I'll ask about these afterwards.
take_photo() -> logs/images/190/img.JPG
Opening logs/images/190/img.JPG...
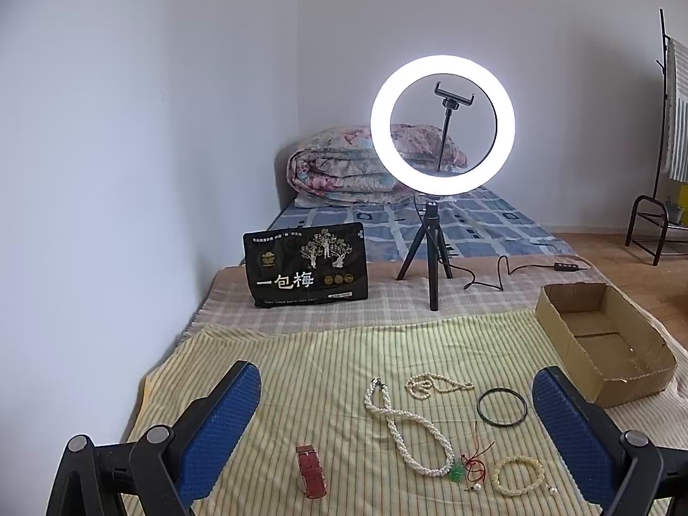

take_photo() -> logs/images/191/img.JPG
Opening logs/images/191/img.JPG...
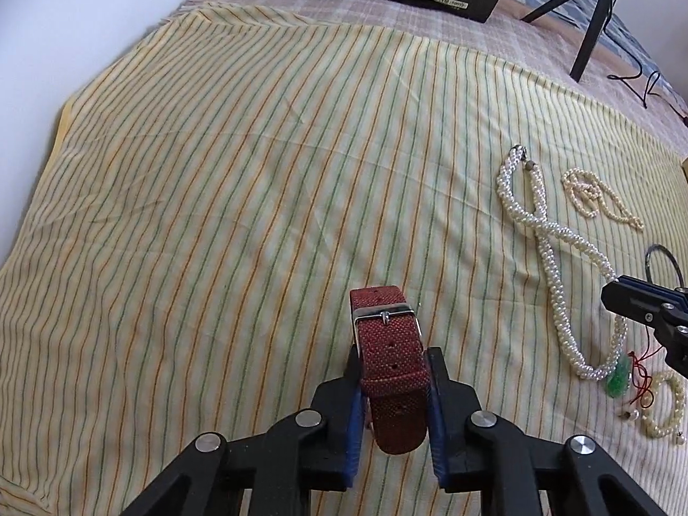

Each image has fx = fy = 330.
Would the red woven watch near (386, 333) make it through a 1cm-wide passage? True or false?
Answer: False
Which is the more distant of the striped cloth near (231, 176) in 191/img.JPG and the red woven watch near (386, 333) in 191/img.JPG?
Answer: The striped cloth
